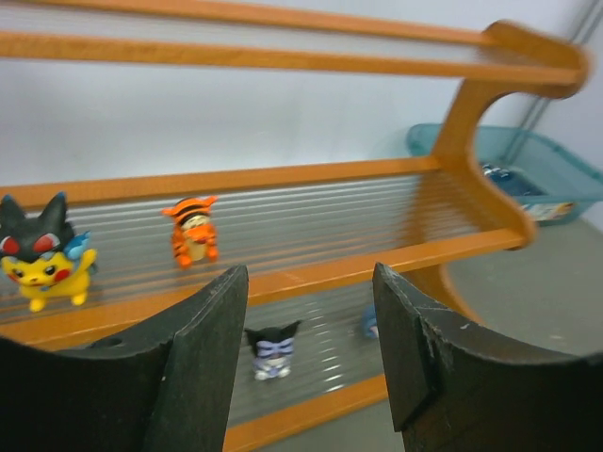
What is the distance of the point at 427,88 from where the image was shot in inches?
26.38

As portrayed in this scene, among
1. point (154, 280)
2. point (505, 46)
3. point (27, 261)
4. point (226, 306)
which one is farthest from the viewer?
point (505, 46)

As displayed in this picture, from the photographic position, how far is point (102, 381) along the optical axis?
0.159 feet

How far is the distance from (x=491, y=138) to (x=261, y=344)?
27.74 inches

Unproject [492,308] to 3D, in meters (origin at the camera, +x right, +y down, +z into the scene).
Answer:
(0.246, 0.108, 0.483)

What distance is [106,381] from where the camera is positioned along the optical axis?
0.160 ft

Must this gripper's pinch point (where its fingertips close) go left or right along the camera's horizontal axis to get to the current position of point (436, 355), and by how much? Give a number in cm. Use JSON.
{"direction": "right", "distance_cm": 2.5}

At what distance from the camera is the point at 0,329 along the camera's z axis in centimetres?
18.9

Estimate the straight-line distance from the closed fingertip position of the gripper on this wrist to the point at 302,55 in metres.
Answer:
0.111

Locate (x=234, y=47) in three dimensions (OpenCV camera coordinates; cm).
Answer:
(-3.4, -8.5, 17.4)

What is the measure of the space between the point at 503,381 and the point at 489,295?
1.676 ft

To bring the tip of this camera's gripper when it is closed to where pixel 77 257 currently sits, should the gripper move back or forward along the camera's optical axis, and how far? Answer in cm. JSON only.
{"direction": "forward", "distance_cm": 4.1}

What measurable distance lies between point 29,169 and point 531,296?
0.708 metres

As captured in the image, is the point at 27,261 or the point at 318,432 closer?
the point at 27,261

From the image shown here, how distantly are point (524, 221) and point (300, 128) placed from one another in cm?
38.8

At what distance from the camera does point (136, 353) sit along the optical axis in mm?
62

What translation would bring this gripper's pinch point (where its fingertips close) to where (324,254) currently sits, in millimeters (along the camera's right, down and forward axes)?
(13, 2, 134)

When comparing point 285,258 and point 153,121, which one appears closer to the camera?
point 285,258

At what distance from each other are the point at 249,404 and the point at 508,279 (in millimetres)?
412

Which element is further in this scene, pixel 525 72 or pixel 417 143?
pixel 417 143

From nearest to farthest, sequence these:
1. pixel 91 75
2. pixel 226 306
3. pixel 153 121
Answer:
1. pixel 226 306
2. pixel 91 75
3. pixel 153 121

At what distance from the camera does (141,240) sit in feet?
0.852

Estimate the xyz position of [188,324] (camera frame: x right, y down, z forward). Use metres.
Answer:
(-0.028, 0.023, 0.087)

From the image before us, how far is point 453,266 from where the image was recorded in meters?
0.535

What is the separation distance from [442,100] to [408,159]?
0.370 metres

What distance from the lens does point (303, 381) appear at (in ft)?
1.166

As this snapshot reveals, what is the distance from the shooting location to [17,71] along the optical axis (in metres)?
0.413
